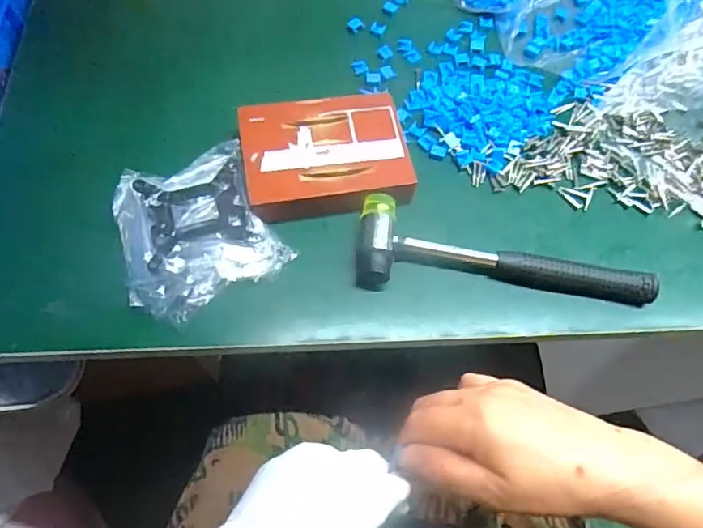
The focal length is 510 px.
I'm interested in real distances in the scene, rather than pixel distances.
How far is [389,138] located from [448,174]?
0.215ft

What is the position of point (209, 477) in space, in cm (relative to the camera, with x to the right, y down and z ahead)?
(-13.5, 20.3, 48.6)

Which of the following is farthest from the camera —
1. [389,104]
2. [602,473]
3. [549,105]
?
[549,105]

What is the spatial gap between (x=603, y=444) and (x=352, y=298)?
20.3 cm

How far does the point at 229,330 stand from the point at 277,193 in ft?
0.38

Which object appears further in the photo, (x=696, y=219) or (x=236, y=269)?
(x=696, y=219)

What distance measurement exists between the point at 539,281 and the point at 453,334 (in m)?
0.08

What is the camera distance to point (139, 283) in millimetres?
389

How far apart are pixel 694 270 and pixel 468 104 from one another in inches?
9.82

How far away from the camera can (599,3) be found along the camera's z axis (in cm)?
57.5

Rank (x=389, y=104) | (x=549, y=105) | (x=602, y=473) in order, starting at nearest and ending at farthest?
(x=602, y=473)
(x=389, y=104)
(x=549, y=105)

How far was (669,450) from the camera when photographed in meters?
0.31

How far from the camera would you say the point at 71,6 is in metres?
0.52

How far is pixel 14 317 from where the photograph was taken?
393mm

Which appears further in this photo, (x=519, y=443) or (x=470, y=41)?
(x=470, y=41)

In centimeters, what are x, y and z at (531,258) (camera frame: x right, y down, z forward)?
(14.6, -0.4, 41.5)

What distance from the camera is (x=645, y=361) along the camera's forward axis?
3.799 feet

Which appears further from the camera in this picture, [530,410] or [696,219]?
[696,219]

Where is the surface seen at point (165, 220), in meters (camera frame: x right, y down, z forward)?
(-0.149, -0.035, 0.411)

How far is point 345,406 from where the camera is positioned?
1.759ft

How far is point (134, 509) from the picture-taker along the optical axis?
100.0cm

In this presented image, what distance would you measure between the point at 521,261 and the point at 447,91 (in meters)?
0.20

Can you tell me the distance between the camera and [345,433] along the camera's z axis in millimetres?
518
